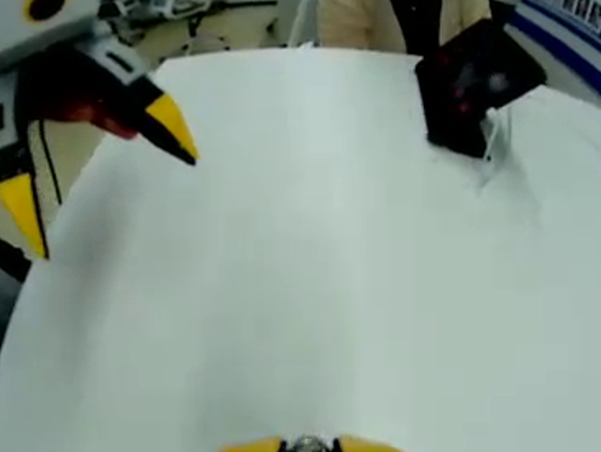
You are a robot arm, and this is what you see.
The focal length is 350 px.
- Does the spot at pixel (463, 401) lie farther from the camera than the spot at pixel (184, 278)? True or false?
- false
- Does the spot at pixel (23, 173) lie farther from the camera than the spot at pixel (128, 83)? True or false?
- false
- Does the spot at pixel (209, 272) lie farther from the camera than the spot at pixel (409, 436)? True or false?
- true
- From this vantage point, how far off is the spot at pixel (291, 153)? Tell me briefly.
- Approximately 33.0 cm.
